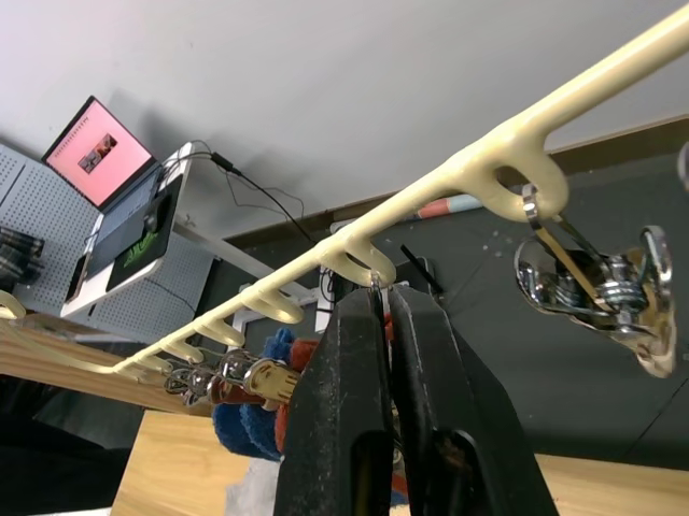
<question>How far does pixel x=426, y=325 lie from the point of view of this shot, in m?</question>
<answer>0.077 metres</answer>
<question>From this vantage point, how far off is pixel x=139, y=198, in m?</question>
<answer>1.163 metres</answer>
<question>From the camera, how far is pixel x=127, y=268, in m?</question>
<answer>1.023 metres</answer>
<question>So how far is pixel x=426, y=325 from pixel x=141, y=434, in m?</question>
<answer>0.654 metres</answer>
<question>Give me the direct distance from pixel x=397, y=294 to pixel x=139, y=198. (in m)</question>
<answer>1.235 metres</answer>
